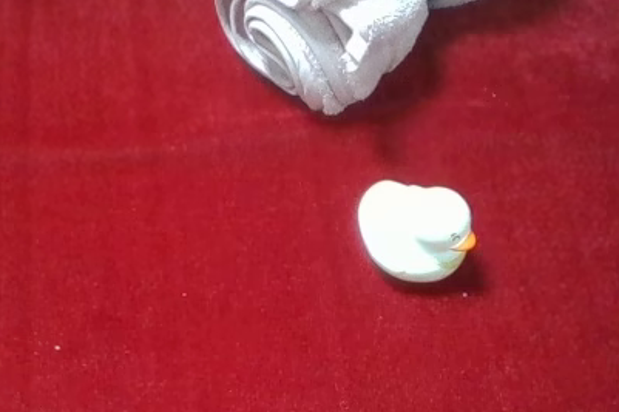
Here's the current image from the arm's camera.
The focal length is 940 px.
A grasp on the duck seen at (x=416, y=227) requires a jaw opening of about 1.9 inches.
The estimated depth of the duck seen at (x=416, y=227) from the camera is 15.7 inches.
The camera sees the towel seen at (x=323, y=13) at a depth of 16.8 inches.
